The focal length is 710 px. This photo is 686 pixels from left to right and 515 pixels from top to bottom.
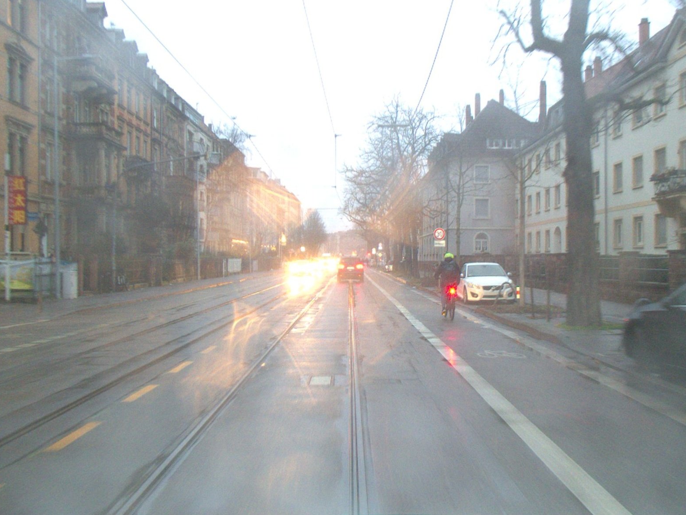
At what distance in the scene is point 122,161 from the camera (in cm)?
4727

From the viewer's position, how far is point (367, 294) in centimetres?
3726

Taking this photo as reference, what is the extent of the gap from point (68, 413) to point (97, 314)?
54.6 feet

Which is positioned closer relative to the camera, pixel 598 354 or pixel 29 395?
pixel 29 395

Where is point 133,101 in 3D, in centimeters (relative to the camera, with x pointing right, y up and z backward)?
(-1644, 1165, -5623)

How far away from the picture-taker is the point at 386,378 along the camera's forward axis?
966cm

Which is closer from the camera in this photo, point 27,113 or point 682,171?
point 682,171

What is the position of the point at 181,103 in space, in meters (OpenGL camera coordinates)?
(-16.17, 14.67, -71.68)

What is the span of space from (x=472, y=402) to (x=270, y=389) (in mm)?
2625

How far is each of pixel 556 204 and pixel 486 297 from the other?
1169 inches

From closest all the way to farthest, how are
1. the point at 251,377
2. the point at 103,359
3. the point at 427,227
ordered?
1. the point at 251,377
2. the point at 103,359
3. the point at 427,227

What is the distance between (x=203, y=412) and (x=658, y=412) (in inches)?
192

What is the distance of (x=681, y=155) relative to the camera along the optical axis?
31.8 meters

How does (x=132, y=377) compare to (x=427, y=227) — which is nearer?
(x=132, y=377)

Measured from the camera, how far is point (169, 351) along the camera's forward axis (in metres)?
12.7

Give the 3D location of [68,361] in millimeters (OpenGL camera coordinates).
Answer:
(-4488, -1622, -11827)

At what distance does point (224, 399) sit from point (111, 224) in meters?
39.6

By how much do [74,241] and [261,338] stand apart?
32179mm

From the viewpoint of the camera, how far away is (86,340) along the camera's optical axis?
50.0 ft

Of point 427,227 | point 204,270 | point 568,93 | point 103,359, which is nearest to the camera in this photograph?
point 103,359

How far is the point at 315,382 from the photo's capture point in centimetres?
946

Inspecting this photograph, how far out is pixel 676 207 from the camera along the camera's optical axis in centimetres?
3219

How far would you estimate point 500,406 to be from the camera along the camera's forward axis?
25.5ft
